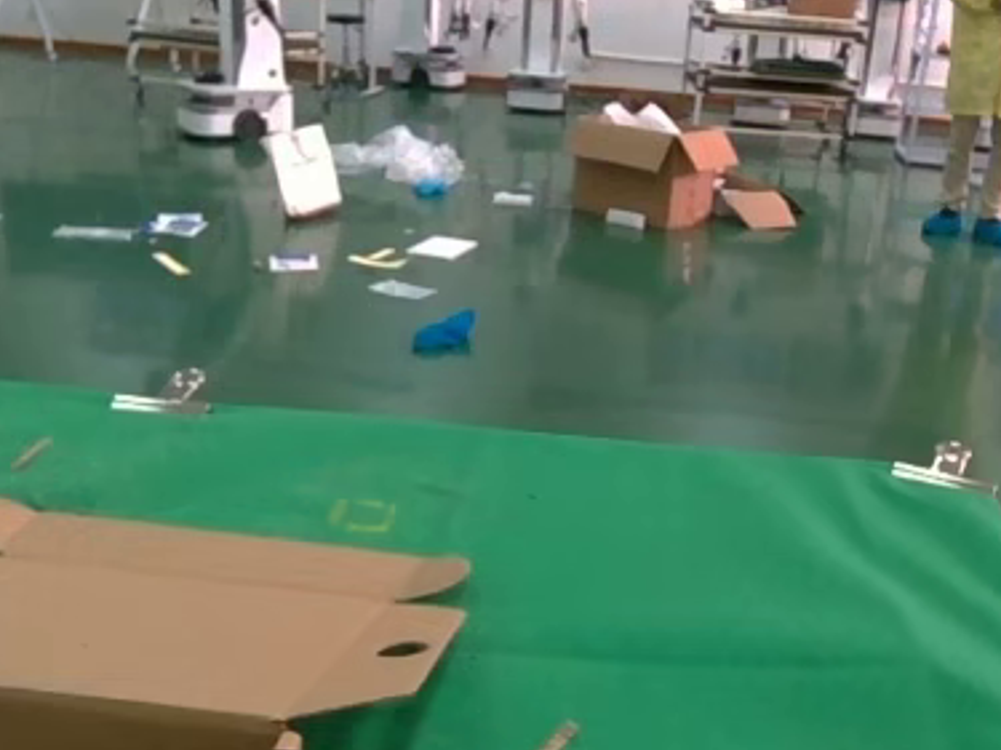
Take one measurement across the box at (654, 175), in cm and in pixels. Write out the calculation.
True size ~ 62.1 cm
Endpoints: (575, 168), (716, 181)
Apparent size = sqrt((716 - 575)**2 + (181 - 168)**2) = 142 px
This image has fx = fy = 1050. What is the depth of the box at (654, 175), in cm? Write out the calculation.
Depth = focal length * true size / apparent size = 1050 * 62.1 / 142 = 459.2 cm
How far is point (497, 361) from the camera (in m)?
2.98
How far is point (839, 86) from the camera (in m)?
6.46
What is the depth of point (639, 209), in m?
4.50
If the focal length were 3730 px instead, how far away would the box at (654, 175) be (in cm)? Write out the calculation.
Depth = focal length * true size / apparent size = 3730 * 62.1 / 142 = 1631.2 cm
